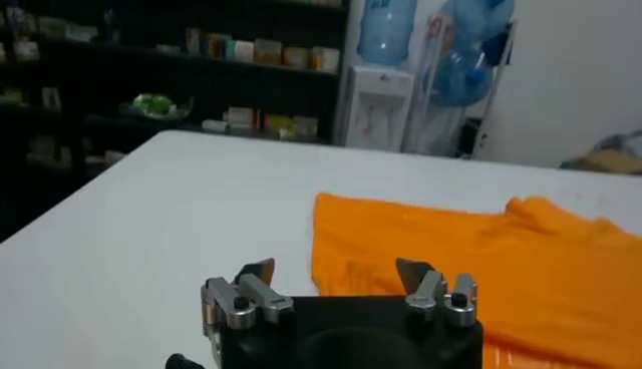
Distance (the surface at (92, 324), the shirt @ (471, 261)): 39.8 centimeters
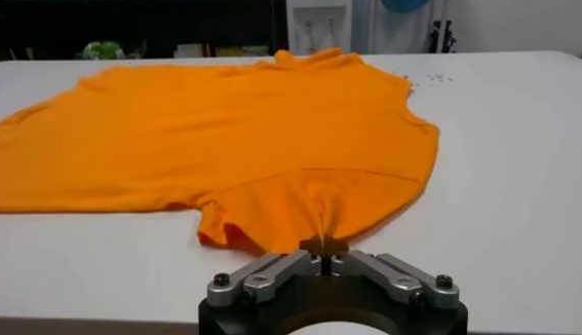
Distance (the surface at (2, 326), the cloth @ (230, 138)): 24.3 centimeters
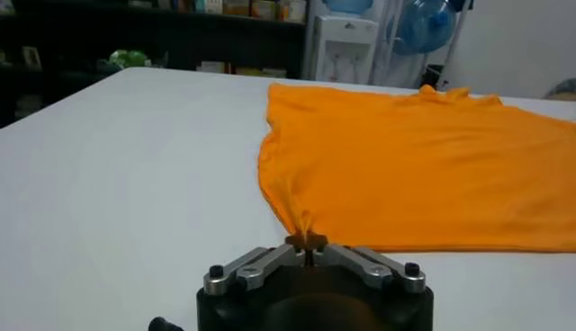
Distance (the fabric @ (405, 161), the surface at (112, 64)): 183.0 centimeters
